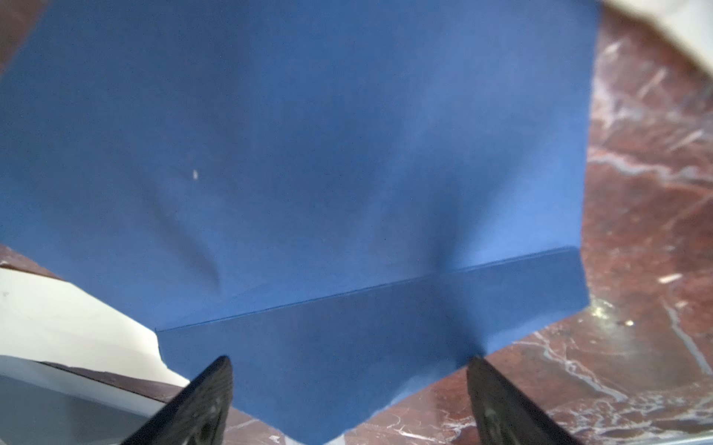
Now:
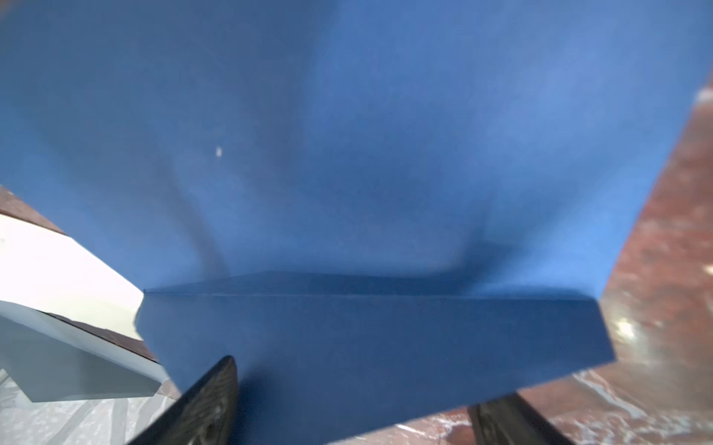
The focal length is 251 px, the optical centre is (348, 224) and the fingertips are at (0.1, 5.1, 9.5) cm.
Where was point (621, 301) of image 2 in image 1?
[599, 306]
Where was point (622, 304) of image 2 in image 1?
[600, 309]
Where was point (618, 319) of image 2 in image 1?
[598, 321]
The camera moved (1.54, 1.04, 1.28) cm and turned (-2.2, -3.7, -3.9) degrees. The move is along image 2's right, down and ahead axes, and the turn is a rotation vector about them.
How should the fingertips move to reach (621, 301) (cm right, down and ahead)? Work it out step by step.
Same point in image 1: (599, 306)
Lens distortion: small
Without the rotation = (599, 306) rotated by (2.2, 3.7, 3.9) degrees = (623, 319)
Parallax in y = 319 − 301 = 18 px
Pixels from centre = 319 − 224 = 95 px
Depth = (focal length × move down − pixels from centre × move ahead) ÷ parallax = (251 × 1.04 − 95 × 1.28) ÷ 18 = (261.04 − 121.6) ÷ 18 = 139.44 ÷ 18 = 7.7 cm
Right of the camera ≈ 8.4 cm
Down from the camera ≈ 2.2 cm
From the fingertips = (right, down, depth) − fingertips = (8.4, 2.2, 7.7) − (0.1, 5.1, 9.5) = (8.3, -2.9, -1.8) cm
Between the fingers? no
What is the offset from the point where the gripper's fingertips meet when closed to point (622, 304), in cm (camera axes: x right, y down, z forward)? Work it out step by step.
Same point in image 1: (600, 309)
Lens distortion: small
Without the rotation = (600, 309) rotated by (2.2, 3.7, 3.9) degrees = (624, 322)
Parallax in y = 322 − 304 = 18 px
Pixels from centre = 322 − 224 = 98 px
Depth = (focal length × move down − pixels from centre × move ahead) ÷ parallax = (251 × 1.04 − 98 × 1.28) ÷ 18 = (261.04 − 125.44) ÷ 18 = 135.6 ÷ 18 = 7.5 cm
Right of the camera = (x − centre x) × depth ÷ focal length = (622 − 348) × 7.5 ÷ 251 = 8.2 cm
Down from the camera = (y − centre y) × depth ÷ focal length = (304 − 224) × 7.5 ÷ 251 = 2.4 cm
From the fingertips = (right, down, depth) − fingertips = (8.2, 2.4, 7.5) − (0.1, 5.1, 9.5) = (8.1, -2.7, -2.0) cm
Between the fingers? no
